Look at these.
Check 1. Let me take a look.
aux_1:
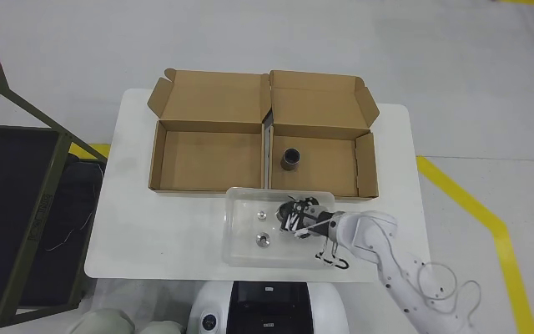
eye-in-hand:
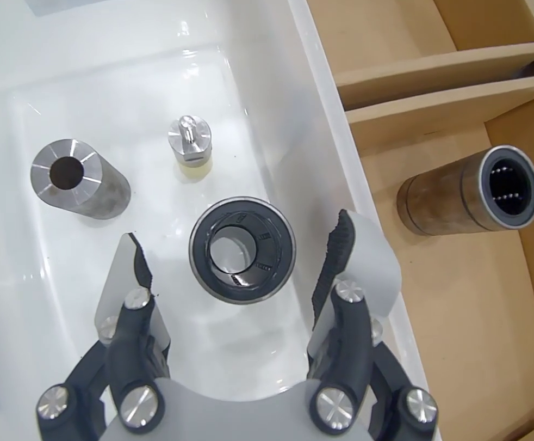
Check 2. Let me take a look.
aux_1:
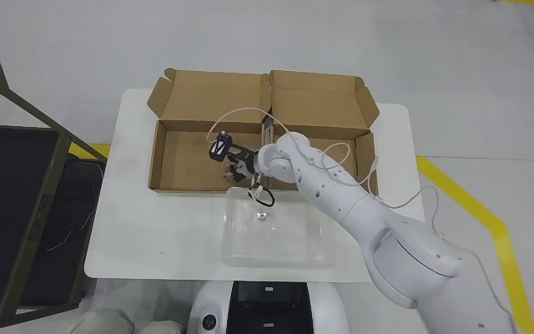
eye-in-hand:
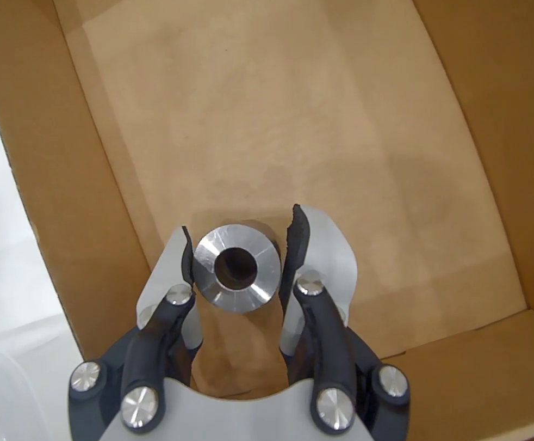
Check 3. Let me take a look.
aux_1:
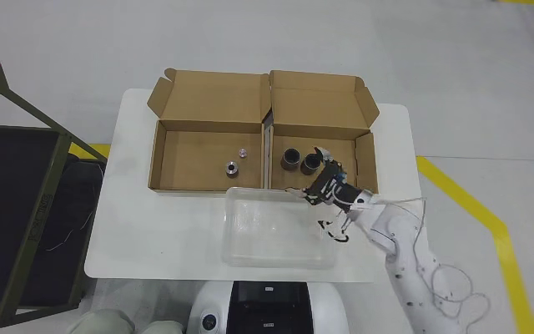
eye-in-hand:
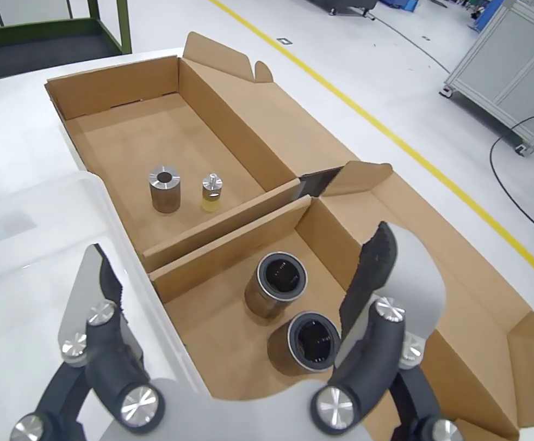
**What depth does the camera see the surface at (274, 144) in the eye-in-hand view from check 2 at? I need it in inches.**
6.0in

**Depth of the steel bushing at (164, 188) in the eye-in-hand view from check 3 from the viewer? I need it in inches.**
12.1in

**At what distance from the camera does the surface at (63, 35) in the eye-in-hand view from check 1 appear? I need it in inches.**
7.3in

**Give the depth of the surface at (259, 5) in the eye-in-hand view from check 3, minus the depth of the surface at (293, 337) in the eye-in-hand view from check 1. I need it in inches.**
97.1in

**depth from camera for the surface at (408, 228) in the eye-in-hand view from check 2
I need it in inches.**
5.8in

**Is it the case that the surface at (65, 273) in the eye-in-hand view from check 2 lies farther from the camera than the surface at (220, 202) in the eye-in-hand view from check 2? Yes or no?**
No

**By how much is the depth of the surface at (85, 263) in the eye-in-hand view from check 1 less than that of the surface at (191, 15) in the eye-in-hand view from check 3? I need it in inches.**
75.9in

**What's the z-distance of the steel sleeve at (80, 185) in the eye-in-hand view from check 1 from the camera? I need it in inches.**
5.2in

